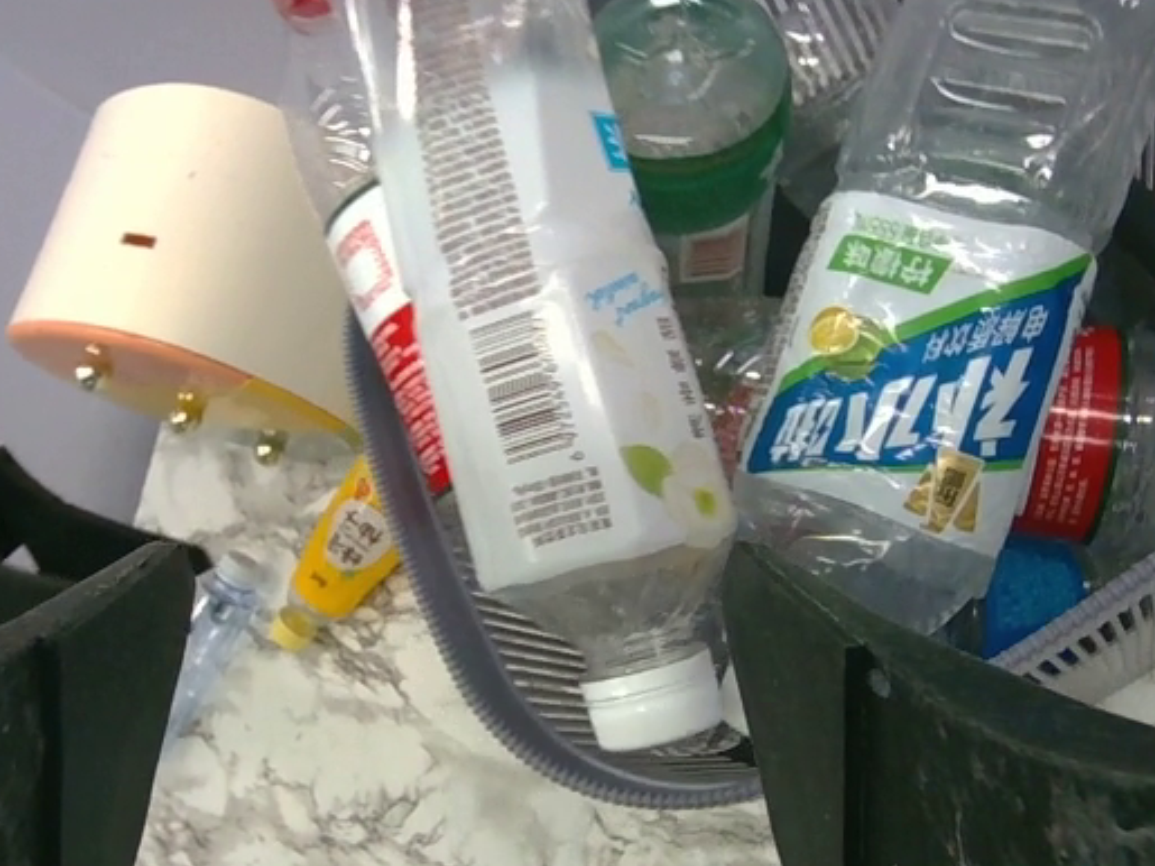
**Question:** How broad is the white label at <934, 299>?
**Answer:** 6.0 cm

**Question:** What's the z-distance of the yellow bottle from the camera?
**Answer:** 65.5 cm

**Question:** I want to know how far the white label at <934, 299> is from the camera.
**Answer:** 21.4 cm

